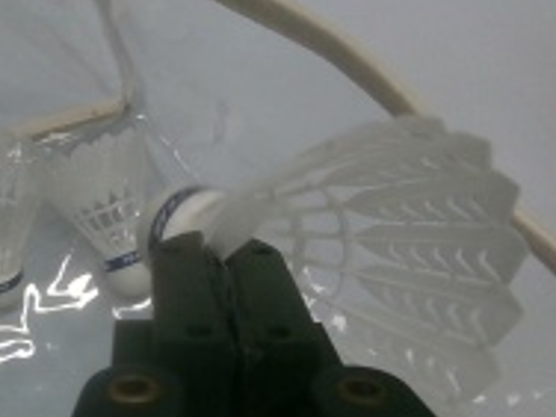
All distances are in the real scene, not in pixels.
- distance from point (326, 16) to point (294, 104): 3.1 inches
- distance from point (57, 400) to point (524, 391): 11.0 inches
- distance from point (28, 276) to point (202, 146): 5.2 inches
- camera-to-point (451, 116) distance: 18.7 inches
- how much farther point (202, 146) is than point (57, 400): 3.6 inches
- measured depth of point (326, 16): 18.1 inches
- which nearer point (294, 104) or point (28, 276): point (28, 276)
